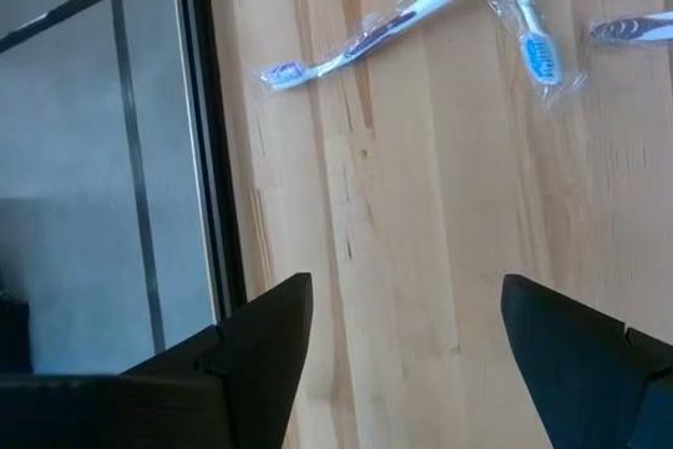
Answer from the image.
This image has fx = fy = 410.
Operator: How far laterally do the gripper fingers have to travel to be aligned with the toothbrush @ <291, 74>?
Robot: That's 3.0 in left.
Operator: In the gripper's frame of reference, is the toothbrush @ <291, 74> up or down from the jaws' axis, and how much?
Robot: Shift 2.4 in up.
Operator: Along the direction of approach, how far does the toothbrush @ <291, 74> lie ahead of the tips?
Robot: About 9.1 in, forward only.
